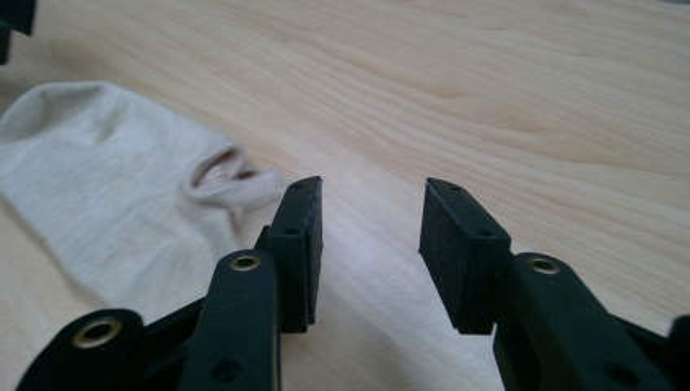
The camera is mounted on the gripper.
what is distance of the sock at pixel (113, 188) to the camera
I need it in meters.
Along the camera's viewing axis, the sock at pixel (113, 188) is 0.167 m out.
Tell me how far it is between pixel (464, 308) and the sock at pixel (113, 188). I need it in meters.
The real-world distance between pixel (464, 308) and the sock at pixel (113, 188) is approximately 0.165 m.
Estimate the distance between the camera and pixel (513, 351). I need it in meters.
The camera's distance to pixel (513, 351) comes out to 0.065 m.
Which is more close to camera, pixel (266, 287) or pixel (503, 150)?
Of pixel (266, 287) and pixel (503, 150), the camera is closer to pixel (266, 287).
Distance of pixel (513, 351) relative to pixel (353, 307) (meters)?
The segment joining pixel (353, 307) and pixel (513, 351) has a length of 0.078 m.
Which object lies further away from the lens, pixel (353, 307) or pixel (161, 315)?
Of the pair pixel (353, 307) and pixel (161, 315), the one farther out is pixel (353, 307).
In this image, is pixel (497, 67) over 0.33 m away from the camera?
No.
How far does the camera sit from pixel (464, 308) (meters)?
In camera coordinates, pixel (464, 308) has a depth of 0.077 m.
